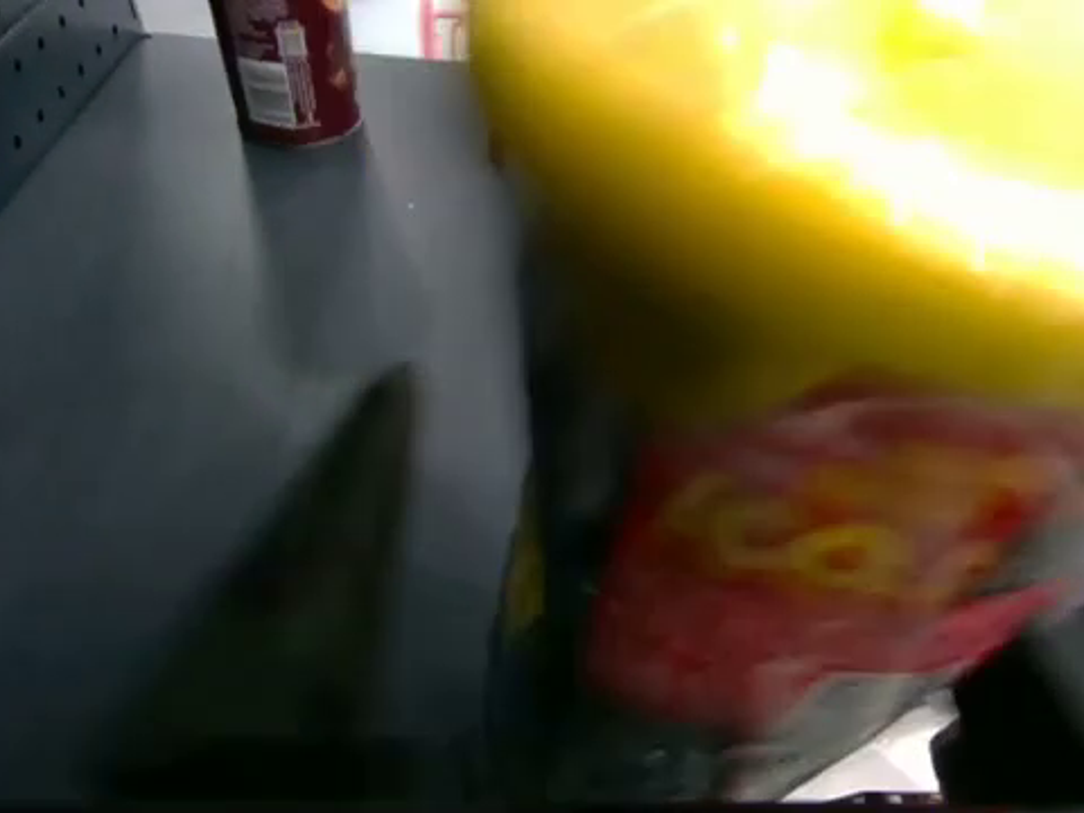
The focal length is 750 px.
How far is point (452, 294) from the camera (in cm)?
33.4
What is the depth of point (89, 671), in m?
0.215
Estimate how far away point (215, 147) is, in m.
0.406
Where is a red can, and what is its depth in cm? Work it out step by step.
Position in the image: (283, 37)
Edges: (228, 77), (351, 60)
Size in the image = sqrt((351 - 228)**2 + (77 - 60)**2) = 124 px
Actual size ~ 6.1 cm
Depth = focal length * actual size / size in the image = 750 * 6.1 / 124 = 36.9 cm
